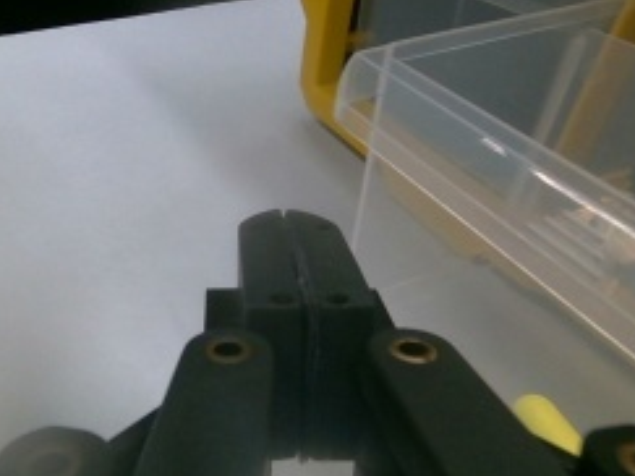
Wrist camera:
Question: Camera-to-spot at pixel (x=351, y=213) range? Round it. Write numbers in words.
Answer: Ten inches

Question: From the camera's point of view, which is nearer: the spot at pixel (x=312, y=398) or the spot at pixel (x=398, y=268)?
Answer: The spot at pixel (x=312, y=398)

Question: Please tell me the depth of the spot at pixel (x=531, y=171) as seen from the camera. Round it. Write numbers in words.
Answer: Four inches

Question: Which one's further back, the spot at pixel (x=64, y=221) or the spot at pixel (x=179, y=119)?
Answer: The spot at pixel (x=179, y=119)

